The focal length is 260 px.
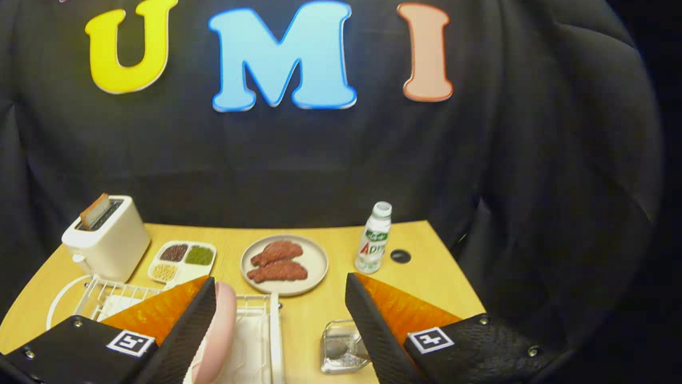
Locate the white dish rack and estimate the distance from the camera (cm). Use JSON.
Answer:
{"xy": [260, 364], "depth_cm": 32.8}

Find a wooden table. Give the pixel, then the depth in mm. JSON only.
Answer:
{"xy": [314, 325], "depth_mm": 435}

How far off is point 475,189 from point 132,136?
106.2 cm

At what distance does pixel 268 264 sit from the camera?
556 mm

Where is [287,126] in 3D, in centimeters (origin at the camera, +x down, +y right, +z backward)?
(-17.7, -12.3, -58.9)

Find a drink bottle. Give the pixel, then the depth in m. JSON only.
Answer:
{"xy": [373, 238], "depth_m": 0.515}

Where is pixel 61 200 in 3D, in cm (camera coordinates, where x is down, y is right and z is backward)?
(6.8, -100.0, -54.4)

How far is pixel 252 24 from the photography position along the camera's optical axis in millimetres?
453

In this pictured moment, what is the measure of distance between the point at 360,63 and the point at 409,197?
43.3cm

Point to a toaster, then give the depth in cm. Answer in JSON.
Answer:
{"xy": [108, 238], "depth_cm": 37.7}

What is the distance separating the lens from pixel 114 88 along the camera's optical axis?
450 millimetres

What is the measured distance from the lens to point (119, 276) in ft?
1.30

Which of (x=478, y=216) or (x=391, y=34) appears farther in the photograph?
(x=478, y=216)

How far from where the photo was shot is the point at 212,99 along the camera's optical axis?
1.741ft

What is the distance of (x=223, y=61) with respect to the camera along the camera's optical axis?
48.7 cm

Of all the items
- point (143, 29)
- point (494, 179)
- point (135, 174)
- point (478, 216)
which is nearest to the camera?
point (143, 29)

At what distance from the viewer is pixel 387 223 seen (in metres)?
0.51

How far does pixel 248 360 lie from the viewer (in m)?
0.33

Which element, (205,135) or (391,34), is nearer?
(391,34)

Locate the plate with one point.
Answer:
(215, 332)

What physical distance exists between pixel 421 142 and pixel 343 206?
0.942ft

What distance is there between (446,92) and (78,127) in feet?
3.50
